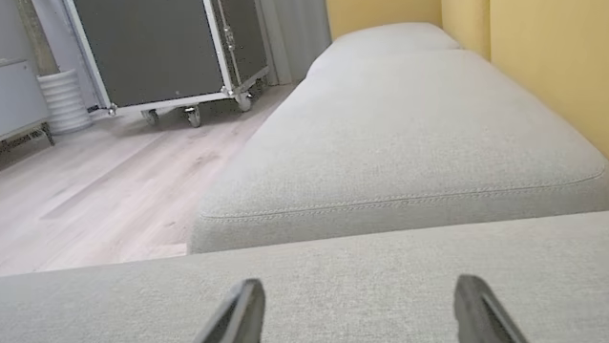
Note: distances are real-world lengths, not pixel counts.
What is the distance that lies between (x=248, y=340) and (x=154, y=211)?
1604mm

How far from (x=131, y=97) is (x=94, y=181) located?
770 millimetres

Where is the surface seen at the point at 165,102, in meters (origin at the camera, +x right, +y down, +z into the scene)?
(-0.736, -0.354, 2.715)

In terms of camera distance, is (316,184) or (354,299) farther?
(316,184)

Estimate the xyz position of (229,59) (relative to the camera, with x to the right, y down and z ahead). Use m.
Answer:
(-0.384, -0.572, 2.666)

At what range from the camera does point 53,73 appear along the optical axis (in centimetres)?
322.4

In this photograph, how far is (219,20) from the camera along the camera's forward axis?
2576mm

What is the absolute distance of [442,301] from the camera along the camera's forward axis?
0.885ft

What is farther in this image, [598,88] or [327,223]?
[598,88]

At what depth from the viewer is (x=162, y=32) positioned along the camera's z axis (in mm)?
2586

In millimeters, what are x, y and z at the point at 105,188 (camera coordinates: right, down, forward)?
(-783, 76, 1965)

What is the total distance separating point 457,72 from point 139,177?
142.5cm

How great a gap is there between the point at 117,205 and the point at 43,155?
4.217ft

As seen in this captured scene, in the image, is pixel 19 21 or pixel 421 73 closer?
pixel 421 73

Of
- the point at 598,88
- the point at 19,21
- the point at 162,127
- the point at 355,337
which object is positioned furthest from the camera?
the point at 19,21

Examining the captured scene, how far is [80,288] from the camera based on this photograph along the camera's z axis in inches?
15.28

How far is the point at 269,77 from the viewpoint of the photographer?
3.559 m

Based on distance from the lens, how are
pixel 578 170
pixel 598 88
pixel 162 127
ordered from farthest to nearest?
1. pixel 162 127
2. pixel 598 88
3. pixel 578 170

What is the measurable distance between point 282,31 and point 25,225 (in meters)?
2.349

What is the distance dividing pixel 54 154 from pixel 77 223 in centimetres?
126.6

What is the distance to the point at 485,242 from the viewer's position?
1.119 feet

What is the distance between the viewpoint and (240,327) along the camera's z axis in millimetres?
89

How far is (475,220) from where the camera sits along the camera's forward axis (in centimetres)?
53.8
